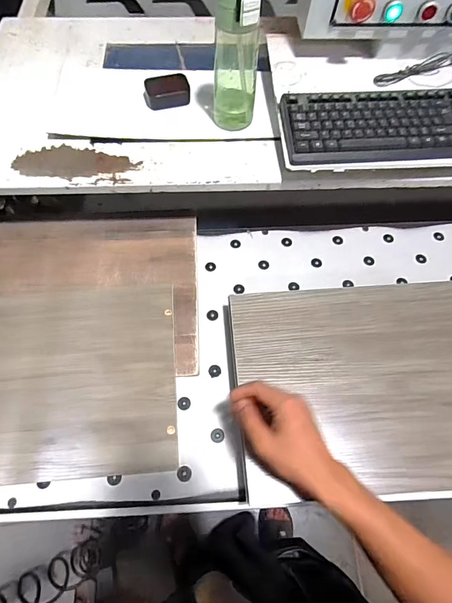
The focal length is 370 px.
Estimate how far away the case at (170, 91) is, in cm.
68.5
